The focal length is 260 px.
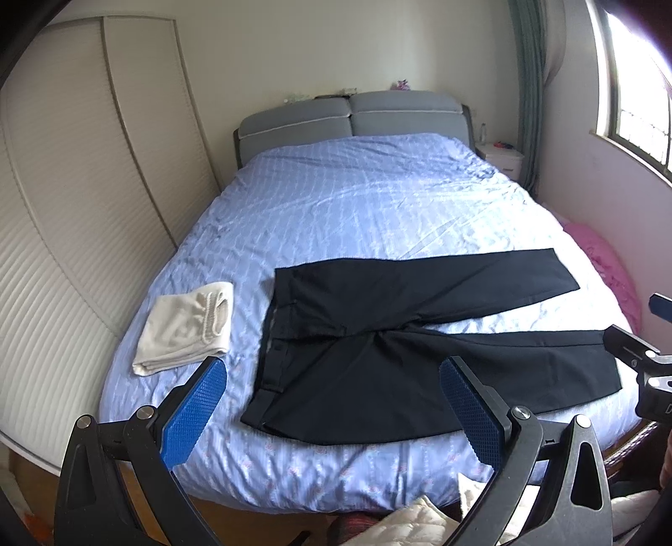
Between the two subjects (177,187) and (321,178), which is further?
(177,187)

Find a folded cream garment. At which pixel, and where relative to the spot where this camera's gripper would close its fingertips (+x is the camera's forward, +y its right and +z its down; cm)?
(185, 327), offset (46.8, -38.6, 7.6)

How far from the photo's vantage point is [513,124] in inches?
61.05

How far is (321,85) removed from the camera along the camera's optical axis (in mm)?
1595

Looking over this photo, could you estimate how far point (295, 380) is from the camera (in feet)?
1.66

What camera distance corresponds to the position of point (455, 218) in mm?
823

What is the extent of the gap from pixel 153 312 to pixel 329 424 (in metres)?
0.61

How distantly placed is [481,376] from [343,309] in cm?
34.6

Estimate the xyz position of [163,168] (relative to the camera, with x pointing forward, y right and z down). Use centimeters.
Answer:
(144.4, -121.5, -84.8)

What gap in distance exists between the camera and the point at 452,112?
1429 mm

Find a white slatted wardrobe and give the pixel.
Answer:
[63,210]

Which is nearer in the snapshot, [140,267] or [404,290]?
[404,290]

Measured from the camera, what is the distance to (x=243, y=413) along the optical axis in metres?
0.46

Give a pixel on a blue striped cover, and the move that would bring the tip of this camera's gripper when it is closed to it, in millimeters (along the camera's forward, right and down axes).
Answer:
(378, 201), offset (832, 183, -362)

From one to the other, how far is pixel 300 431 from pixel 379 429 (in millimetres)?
146

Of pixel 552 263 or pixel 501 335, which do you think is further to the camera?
pixel 552 263

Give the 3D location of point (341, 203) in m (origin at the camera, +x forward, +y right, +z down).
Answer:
(0.996, 0.041, -0.327)

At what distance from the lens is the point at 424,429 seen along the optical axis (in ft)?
1.29

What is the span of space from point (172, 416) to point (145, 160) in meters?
1.89

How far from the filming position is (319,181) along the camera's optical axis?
1.21 m
